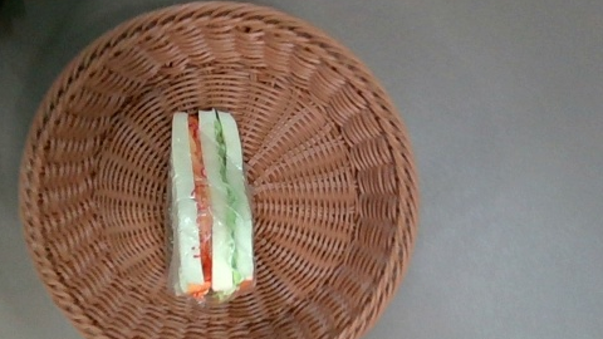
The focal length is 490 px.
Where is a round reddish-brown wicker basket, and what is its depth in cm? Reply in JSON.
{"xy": [373, 113], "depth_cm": 34.9}
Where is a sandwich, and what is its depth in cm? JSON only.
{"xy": [207, 205], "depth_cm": 32.1}
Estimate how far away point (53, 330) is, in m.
0.438
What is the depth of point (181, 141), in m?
0.354
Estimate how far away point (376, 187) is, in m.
0.378
